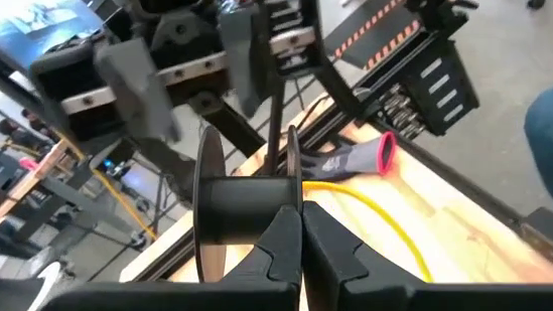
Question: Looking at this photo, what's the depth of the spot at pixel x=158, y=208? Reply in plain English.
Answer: From the viewpoint of this photo, the spot at pixel x=158, y=208 is 304.5 cm away.

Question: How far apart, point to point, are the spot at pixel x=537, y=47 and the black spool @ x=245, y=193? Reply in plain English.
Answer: The black spool @ x=245, y=193 lies at a distance from the spot at pixel x=537, y=47 of about 180.4 cm.

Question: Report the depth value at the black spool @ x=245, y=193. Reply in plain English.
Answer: The range from the camera to the black spool @ x=245, y=193 is 12.4 cm.

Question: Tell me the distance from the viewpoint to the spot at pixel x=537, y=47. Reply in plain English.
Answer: The distance between the lens and the spot at pixel x=537, y=47 is 142.7 cm.

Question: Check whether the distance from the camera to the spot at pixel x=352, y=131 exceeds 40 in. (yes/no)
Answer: no

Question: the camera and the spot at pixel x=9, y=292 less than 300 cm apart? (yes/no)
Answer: yes

